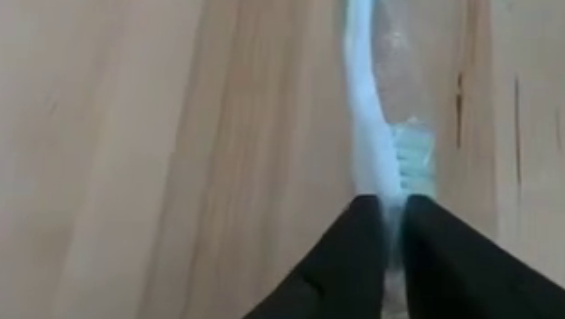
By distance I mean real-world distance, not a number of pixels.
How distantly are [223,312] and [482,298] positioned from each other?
6.1cm

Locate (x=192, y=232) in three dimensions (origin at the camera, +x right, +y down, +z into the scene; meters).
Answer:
(-0.018, 0.015, 0.126)

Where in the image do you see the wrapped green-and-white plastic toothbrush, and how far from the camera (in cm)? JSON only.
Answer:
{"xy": [364, 58], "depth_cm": 13.5}

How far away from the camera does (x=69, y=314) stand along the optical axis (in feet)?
0.404

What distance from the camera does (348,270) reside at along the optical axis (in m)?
0.077

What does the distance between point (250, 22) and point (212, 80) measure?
1.8cm

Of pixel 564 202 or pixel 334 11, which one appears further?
pixel 334 11

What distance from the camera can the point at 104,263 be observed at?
12.6 centimetres

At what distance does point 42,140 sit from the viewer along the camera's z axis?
0.141m

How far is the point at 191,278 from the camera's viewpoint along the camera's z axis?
122mm

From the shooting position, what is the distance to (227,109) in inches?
5.34

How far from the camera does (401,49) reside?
135 mm

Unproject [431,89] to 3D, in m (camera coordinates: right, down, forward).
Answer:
(0.033, -0.016, 0.129)

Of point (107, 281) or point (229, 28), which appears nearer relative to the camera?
point (107, 281)

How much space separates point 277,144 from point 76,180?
1.77 inches

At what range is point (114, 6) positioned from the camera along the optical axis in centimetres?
15.4
